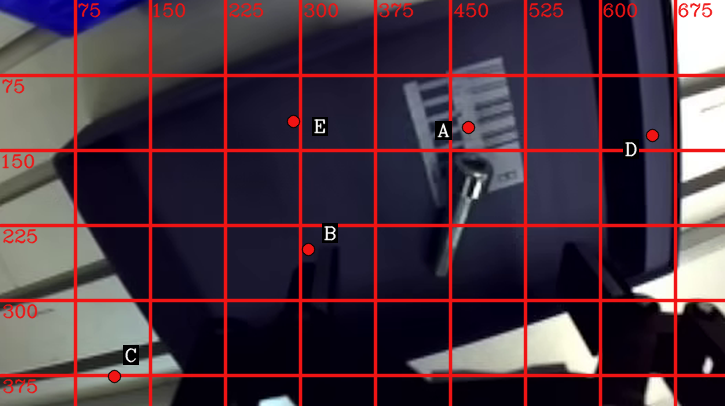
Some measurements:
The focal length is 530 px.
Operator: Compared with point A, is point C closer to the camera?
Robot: No.
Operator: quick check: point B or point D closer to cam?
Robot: Point D.
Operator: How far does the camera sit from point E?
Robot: Around 18.0 cm.
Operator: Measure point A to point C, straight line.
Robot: Around 21.2 cm.
